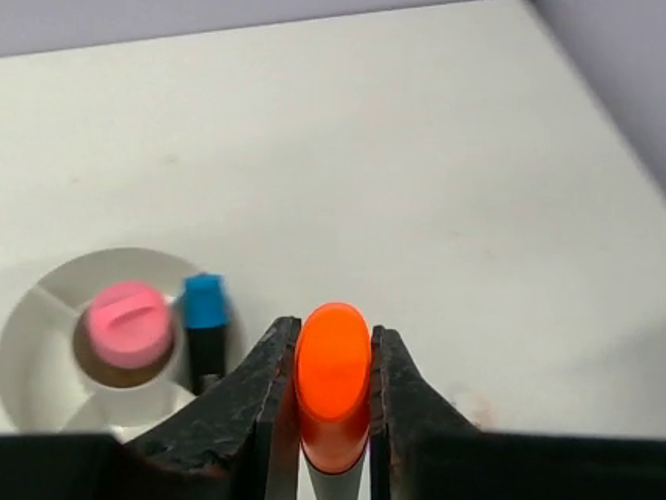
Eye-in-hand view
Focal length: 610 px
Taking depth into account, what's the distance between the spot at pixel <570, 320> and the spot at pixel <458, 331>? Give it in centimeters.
12.2

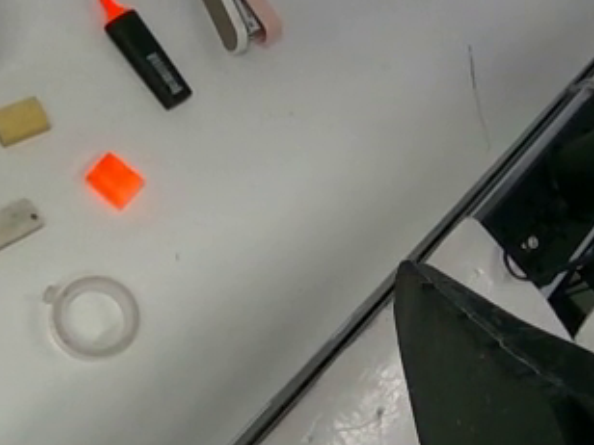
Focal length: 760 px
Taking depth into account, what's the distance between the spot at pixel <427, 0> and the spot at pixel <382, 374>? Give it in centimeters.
32.8

